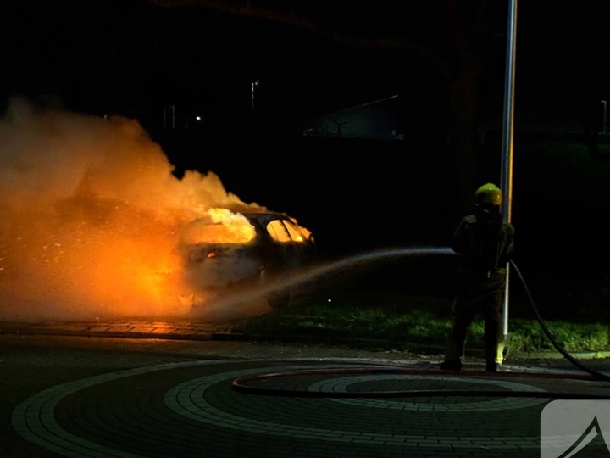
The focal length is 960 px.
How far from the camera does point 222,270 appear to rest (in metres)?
15.5

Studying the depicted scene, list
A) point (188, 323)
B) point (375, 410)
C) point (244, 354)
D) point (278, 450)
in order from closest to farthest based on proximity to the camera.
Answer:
point (278, 450) < point (375, 410) < point (244, 354) < point (188, 323)

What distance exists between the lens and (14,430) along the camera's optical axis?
25.3 feet

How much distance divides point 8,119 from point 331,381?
30.3ft

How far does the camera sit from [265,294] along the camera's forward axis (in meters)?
16.0

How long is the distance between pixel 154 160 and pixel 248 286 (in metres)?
3.55

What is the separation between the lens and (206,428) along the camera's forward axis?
7823mm

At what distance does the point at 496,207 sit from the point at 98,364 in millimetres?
4878

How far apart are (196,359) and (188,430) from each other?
4.05 m

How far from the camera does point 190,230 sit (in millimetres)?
15901

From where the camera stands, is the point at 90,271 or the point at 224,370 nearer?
the point at 224,370

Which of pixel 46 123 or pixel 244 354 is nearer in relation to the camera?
pixel 244 354

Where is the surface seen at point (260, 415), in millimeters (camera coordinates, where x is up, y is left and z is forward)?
(-1637, 392, 8372)

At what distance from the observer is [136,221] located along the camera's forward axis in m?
16.8

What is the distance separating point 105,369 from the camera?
35.1ft

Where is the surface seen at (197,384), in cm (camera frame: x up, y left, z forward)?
(-161, 111, 985)

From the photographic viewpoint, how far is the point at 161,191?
1743 cm

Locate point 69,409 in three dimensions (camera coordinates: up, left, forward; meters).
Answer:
(-1.62, 2.11, 8.54)

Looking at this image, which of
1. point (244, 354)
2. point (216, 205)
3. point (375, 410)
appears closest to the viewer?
point (375, 410)

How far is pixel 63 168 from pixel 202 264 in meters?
3.44

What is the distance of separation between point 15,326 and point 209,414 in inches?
273

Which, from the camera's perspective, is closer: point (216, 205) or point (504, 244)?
point (504, 244)

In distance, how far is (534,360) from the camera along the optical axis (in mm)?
12558
